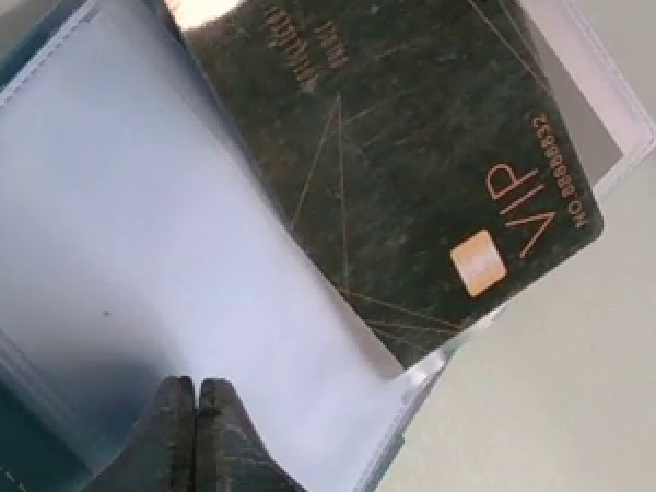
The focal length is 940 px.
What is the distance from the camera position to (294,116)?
6.29 inches

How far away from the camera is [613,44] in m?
0.248

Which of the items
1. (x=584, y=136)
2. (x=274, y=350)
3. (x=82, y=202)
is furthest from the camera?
(x=584, y=136)

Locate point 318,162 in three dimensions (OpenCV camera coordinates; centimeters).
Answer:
(-0.2, -1.4, 16.3)

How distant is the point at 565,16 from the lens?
0.648 ft

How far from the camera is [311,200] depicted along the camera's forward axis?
0.539 ft

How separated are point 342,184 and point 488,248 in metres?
0.032

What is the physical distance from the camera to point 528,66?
0.554 feet

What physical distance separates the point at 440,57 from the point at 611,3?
104 millimetres

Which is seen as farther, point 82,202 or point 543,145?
point 543,145

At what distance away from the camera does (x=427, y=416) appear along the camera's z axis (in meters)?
0.195

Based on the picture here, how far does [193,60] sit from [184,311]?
41mm

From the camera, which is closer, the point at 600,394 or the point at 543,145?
the point at 543,145

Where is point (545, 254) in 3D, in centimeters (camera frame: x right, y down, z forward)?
(4.0, 0.2, 18.1)

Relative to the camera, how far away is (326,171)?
0.538 feet

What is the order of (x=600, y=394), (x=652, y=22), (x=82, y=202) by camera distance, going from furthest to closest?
(x=652, y=22), (x=600, y=394), (x=82, y=202)

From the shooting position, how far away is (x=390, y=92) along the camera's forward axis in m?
0.164

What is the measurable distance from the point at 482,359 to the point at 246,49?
0.295 ft

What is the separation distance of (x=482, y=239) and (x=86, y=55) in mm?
79

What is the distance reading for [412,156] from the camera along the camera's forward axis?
168 millimetres

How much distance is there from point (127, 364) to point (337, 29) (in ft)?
0.212

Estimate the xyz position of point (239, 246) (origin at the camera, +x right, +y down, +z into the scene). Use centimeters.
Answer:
(-1.5, 0.0, 15.7)
